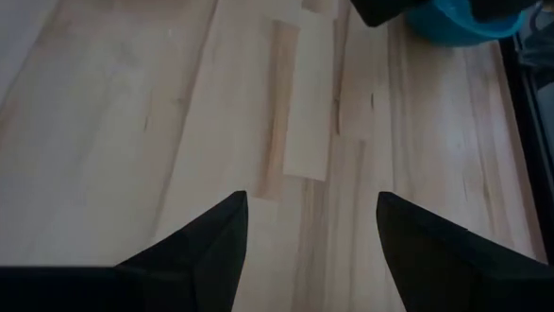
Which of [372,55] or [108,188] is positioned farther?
[372,55]

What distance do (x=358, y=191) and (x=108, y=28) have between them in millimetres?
280

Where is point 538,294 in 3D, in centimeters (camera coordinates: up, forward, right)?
(-2.1, 4.6, 3.9)

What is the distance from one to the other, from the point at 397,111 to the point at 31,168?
13.30 inches

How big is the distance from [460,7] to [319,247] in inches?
14.89

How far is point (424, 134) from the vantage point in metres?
0.329

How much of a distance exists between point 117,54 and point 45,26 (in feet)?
0.217

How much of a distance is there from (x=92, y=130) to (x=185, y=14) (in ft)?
0.493

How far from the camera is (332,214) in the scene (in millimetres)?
273

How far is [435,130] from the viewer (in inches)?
13.19

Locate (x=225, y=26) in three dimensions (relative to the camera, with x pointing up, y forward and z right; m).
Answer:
(0.135, 0.319, -0.054)

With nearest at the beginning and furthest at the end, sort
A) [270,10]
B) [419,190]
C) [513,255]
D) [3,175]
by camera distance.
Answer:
1. [513,255]
2. [3,175]
3. [419,190]
4. [270,10]

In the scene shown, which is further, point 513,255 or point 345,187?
point 345,187

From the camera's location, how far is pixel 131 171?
247 mm

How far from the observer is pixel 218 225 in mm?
78

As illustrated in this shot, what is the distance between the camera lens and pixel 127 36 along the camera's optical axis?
0.289 m

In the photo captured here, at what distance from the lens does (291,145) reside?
28.8 cm

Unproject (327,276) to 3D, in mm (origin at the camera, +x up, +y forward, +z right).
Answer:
(-99, 253, 42)

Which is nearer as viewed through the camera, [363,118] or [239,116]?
[239,116]

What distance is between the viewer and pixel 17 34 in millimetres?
265

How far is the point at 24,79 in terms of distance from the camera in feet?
0.828

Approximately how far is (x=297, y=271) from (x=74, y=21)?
0.301m

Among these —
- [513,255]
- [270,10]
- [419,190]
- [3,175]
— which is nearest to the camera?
[513,255]
